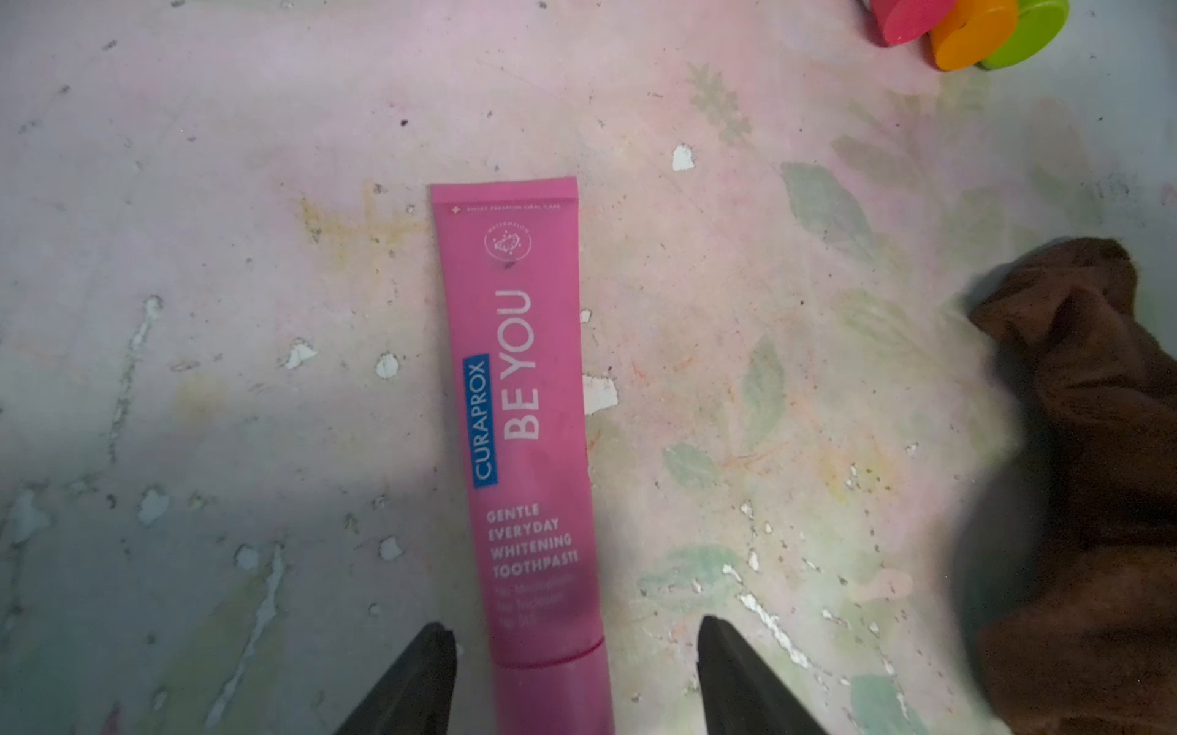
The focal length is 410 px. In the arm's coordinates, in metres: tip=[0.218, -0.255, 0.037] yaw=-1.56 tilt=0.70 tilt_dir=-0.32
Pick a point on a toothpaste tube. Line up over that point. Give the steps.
Toothpaste tube: at (521, 414)
Going straight down, the gripper lands at: (570, 616)
Offset right in the image ~ -0.013 m
Offset up in the image ~ 0.045 m
Image right, in the arm's axes = (cos(yaw), sin(yaw)) = (cos(-1.56), sin(-1.56)) = (0.011, -1.000)
Image up, in the arm's axes = (-sin(yaw), cos(yaw)) = (1.000, 0.011)
Move = offset right * image right + offset up * image up = -0.013 * (0.011, -1.000) + 0.045 * (1.000, 0.011) = (0.045, 0.013) m
New position = tip + move = (0.218, -0.255) + (0.045, 0.013) = (0.263, -0.242) m
Length of the move = sqrt(0.045**2 + 0.013**2) = 0.047 m
Lined up already (within 0.02 m)? 0.047 >= 0.02, so no
